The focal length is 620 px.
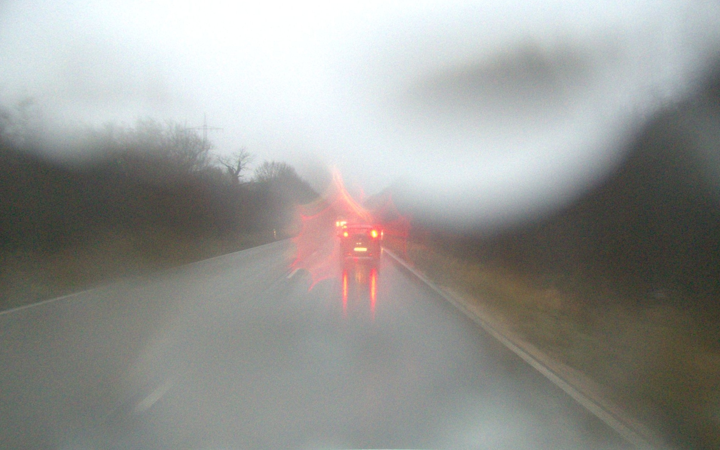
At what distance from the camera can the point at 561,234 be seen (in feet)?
70.4

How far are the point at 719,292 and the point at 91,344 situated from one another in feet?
39.0

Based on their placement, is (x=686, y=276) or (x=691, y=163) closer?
(x=691, y=163)

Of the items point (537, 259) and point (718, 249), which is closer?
point (718, 249)

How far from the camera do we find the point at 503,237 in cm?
2460

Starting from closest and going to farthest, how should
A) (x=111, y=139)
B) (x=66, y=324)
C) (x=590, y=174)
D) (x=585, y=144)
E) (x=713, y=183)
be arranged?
(x=66, y=324) < (x=713, y=183) < (x=585, y=144) < (x=590, y=174) < (x=111, y=139)

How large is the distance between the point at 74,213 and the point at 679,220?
18873 millimetres

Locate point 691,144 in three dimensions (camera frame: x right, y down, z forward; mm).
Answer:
(6176, -1425, 11410)

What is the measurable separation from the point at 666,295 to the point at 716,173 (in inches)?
149

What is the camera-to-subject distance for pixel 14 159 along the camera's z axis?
18313 mm

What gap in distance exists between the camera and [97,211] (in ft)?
78.9

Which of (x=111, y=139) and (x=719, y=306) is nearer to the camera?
(x=719, y=306)

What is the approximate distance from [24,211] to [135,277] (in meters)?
5.00

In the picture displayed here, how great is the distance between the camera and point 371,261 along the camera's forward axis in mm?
24214

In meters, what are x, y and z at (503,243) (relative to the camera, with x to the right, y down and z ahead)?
(5.59, 0.69, 23.91)

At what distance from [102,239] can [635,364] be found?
21.9 m

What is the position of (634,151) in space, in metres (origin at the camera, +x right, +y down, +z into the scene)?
(6.78, -1.74, 15.11)

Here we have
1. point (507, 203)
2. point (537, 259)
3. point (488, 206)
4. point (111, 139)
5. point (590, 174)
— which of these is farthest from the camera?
point (488, 206)

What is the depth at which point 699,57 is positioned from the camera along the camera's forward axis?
10993 millimetres

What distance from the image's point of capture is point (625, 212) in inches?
615

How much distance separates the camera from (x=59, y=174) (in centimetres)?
2040

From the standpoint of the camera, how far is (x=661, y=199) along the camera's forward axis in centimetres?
1431

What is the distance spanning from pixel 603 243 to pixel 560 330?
34.1ft
